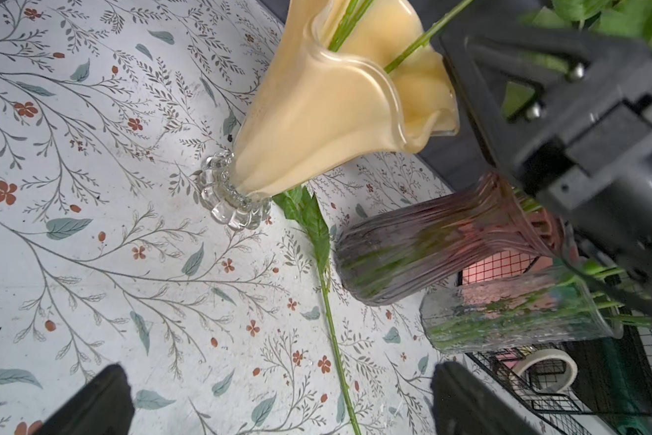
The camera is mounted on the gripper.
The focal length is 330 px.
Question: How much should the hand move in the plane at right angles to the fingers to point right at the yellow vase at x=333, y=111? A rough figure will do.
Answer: 3cm to the right / 4cm up

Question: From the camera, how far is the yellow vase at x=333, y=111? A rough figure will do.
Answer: 21cm

